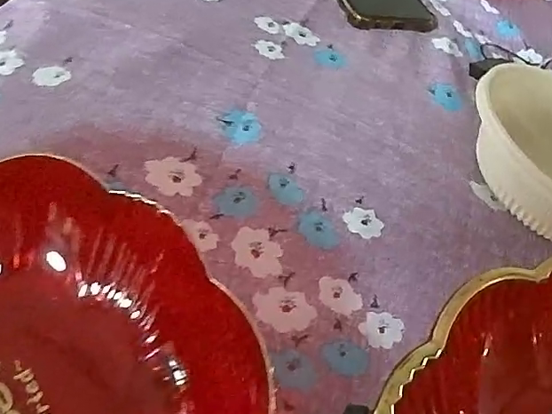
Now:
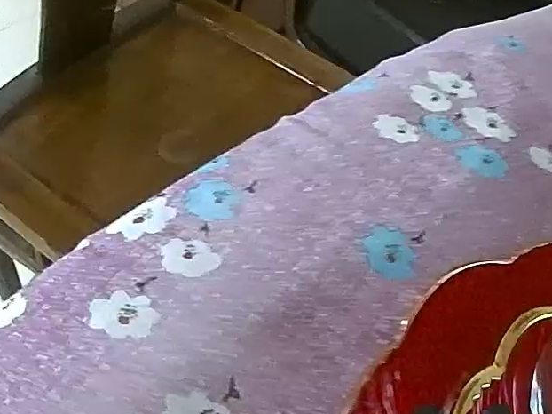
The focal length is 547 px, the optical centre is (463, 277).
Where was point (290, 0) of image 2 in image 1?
out of view
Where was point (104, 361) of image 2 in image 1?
out of view
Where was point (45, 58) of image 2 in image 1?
out of view
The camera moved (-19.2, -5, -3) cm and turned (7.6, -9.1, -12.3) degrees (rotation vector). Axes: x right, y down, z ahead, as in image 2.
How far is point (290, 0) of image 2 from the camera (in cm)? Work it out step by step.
In image 1: out of view, so can't triangulate
Estimated depth: about 108.4 cm
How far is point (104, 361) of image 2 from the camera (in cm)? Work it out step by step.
In image 1: out of view, so can't triangulate
Estimated depth: about 12.8 cm
